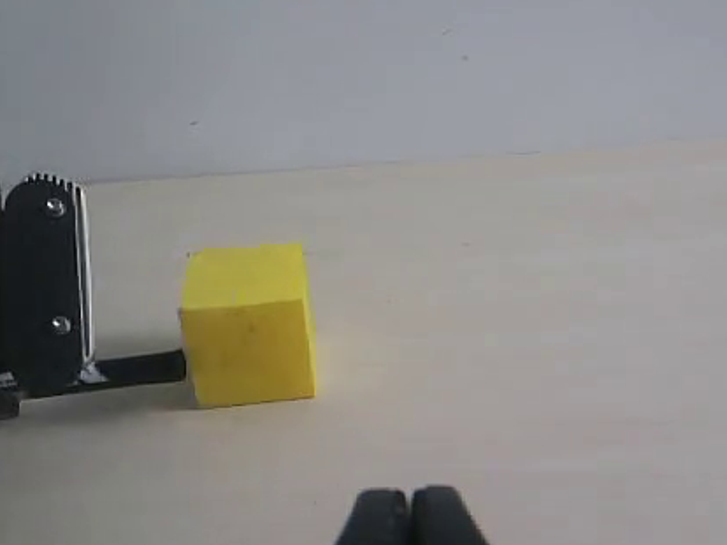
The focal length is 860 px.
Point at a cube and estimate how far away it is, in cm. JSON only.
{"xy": [246, 303], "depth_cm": 39.8}
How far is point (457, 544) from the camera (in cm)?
9.9
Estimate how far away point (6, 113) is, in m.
0.638
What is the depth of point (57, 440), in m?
0.410
